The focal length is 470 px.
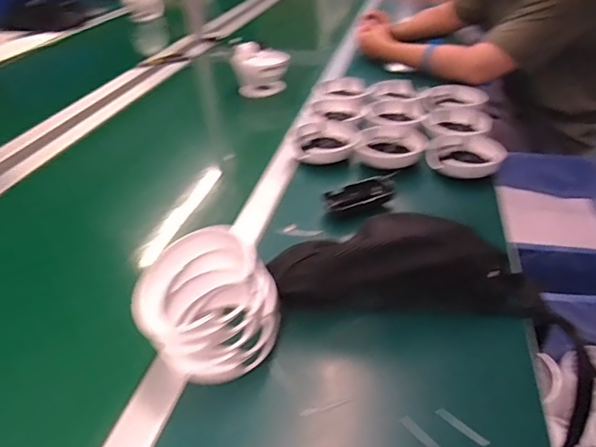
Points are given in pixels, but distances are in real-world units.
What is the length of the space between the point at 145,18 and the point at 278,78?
41.35 inches

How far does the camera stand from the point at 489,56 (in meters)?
1.113

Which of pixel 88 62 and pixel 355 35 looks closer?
pixel 355 35

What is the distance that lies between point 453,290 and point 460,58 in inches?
33.79

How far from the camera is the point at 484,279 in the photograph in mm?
509

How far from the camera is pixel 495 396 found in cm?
43.0

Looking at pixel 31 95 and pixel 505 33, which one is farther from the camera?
pixel 31 95

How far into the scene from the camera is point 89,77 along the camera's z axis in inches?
79.99

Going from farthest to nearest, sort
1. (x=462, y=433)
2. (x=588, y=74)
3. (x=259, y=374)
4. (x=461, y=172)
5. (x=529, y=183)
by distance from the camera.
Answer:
(x=529, y=183)
(x=588, y=74)
(x=461, y=172)
(x=259, y=374)
(x=462, y=433)

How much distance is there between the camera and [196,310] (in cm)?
52.9

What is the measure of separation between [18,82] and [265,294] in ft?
6.165

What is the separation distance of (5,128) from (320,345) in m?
1.913

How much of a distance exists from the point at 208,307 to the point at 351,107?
578 millimetres

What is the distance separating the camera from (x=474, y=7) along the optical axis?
1.401 meters

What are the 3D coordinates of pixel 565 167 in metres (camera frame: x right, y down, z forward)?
(0.698, -0.147, 1.162)

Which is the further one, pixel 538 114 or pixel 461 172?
pixel 538 114

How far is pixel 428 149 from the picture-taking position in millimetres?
768

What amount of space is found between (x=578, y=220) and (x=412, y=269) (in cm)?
91.9

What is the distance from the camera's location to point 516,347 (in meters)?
0.468

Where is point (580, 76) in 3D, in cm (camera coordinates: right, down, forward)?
(71.0, -37.0, 111.7)

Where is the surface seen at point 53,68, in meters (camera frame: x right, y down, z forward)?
(-0.968, -0.618, 1.948)

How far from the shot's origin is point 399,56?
1252 mm

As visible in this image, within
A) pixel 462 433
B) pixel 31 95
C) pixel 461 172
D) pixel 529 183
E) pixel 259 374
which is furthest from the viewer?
pixel 31 95
